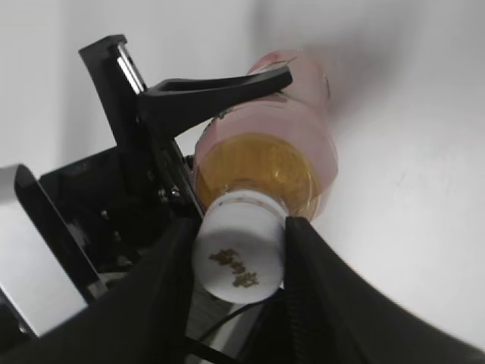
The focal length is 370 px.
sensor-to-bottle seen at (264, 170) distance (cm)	14.8
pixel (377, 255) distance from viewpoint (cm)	31.3
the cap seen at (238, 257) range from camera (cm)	11.7
